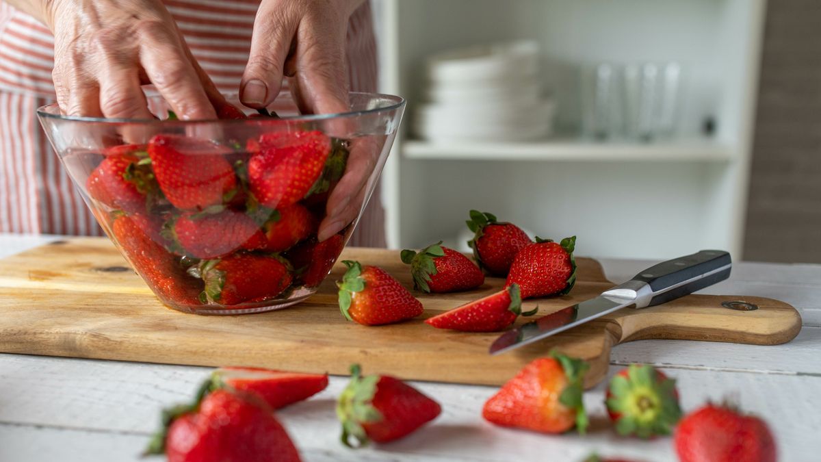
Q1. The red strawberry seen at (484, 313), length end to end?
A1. about 6.0 cm

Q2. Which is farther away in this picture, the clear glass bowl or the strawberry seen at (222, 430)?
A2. the clear glass bowl

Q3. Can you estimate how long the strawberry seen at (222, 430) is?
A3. about 5.4 cm

